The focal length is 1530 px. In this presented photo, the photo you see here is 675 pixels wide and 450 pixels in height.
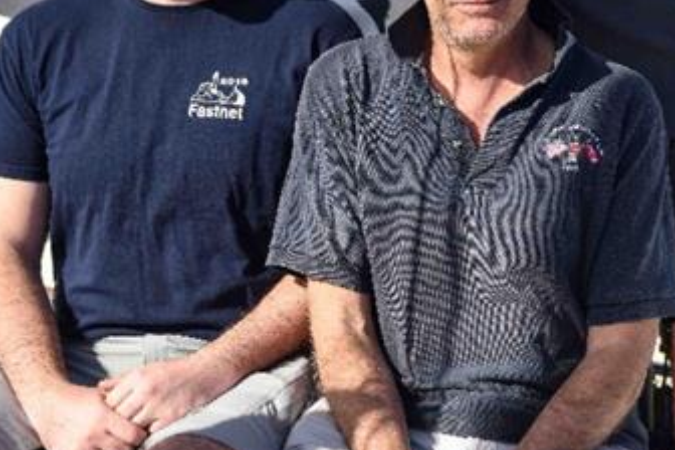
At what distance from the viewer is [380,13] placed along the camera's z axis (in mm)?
2985

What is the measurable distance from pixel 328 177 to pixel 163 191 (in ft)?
1.13

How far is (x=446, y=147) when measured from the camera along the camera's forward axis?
2390 millimetres

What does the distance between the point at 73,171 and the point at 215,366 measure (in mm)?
452

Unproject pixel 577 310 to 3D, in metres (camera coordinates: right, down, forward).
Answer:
(0.37, 0.13, 2.39)

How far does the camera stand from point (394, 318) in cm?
242

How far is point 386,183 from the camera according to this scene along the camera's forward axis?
2.40 m

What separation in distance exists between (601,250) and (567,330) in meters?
0.14

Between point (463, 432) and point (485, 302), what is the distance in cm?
20

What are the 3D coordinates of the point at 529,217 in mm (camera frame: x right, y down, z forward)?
(292, -11, 2326)

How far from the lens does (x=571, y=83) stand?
94.4 inches

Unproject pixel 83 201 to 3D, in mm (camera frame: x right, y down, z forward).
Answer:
(-442, -41, 2684)

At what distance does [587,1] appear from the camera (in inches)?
108

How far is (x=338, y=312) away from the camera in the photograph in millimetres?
2435

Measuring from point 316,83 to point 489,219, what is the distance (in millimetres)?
387

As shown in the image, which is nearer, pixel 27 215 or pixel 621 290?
pixel 621 290

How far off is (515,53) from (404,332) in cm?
48

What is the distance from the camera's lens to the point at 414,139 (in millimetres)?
2402

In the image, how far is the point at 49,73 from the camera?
273cm
